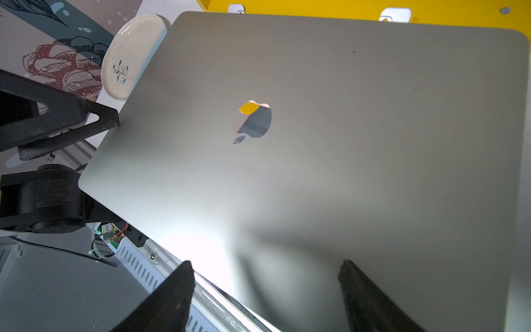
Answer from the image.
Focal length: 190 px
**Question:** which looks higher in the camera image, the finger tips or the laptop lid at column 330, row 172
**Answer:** The laptop lid at column 330, row 172

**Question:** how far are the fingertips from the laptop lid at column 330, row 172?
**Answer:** About 0.065 metres

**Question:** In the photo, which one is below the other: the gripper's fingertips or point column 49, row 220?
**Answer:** The gripper's fingertips

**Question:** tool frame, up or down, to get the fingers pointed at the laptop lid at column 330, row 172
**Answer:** Up

